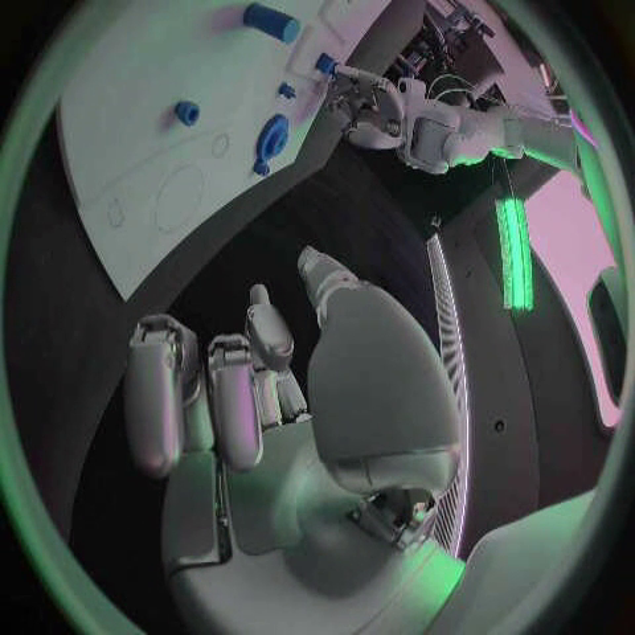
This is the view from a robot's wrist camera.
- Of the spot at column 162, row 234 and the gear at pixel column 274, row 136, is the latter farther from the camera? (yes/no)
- Yes.
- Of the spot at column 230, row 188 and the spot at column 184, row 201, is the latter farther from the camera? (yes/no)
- No.
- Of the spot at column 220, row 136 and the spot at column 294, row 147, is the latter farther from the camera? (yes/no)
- Yes.
